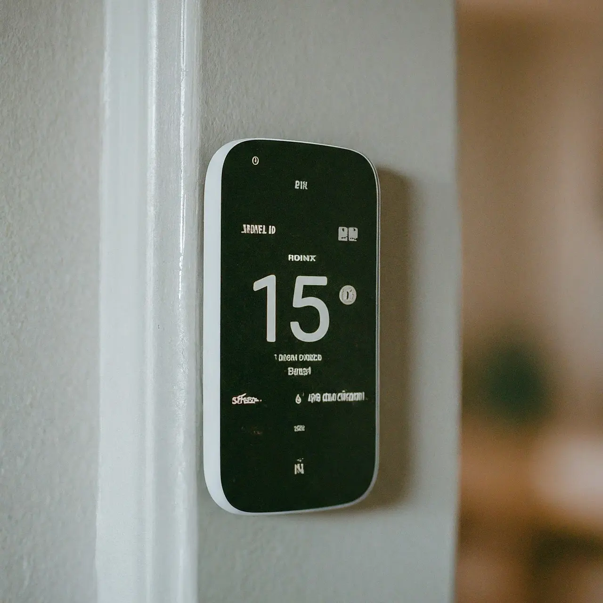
Between point (585, 451) and the rounded rectangular device at pixel (290, 325), the greater distance from the camera belongs to point (585, 451).
From the lens, point (292, 101) is about twenty-five centimetres away.
With point (244, 319) set to zero depth, point (101, 449) sits at five centimetres.
